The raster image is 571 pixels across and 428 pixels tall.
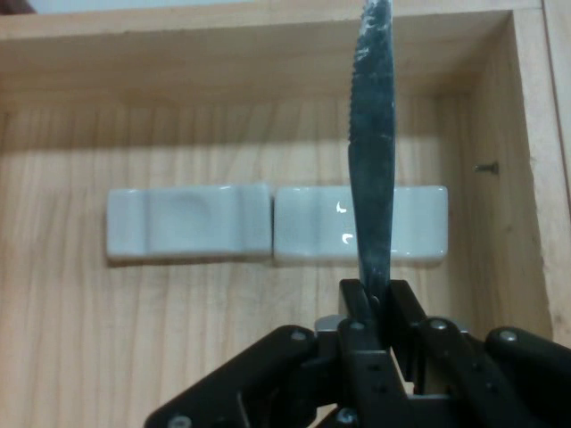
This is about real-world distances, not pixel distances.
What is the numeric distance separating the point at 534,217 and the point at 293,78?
0.571 feet

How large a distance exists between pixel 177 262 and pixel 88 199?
3.15 inches

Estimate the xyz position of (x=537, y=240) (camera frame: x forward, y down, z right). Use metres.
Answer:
(0.258, 0.013, 0.119)

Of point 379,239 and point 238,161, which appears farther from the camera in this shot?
point 238,161

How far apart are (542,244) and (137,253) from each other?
0.236 m

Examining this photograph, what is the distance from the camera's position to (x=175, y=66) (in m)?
0.344

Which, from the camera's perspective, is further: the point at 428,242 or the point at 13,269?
the point at 13,269

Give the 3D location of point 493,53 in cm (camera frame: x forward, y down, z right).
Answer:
(32.2, -9.5, 12.3)

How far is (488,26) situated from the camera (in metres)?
0.306

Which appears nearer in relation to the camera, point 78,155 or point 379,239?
point 379,239

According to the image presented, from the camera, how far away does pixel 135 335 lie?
0.349 metres

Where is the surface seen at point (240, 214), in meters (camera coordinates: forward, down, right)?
(0.345, 0.001, -0.029)

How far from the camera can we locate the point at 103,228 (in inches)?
14.57

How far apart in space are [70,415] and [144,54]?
22.8 centimetres

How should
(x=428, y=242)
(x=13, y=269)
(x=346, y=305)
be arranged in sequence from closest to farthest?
(x=346, y=305)
(x=428, y=242)
(x=13, y=269)

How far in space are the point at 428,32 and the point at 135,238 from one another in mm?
219

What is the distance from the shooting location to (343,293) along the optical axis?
0.539ft

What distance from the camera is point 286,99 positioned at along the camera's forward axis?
1.246ft

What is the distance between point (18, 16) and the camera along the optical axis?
324 mm

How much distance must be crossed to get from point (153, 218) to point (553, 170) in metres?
0.232

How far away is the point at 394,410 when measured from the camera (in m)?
0.096

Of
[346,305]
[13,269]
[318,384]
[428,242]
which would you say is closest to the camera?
[318,384]

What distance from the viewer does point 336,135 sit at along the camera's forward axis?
1.232 ft
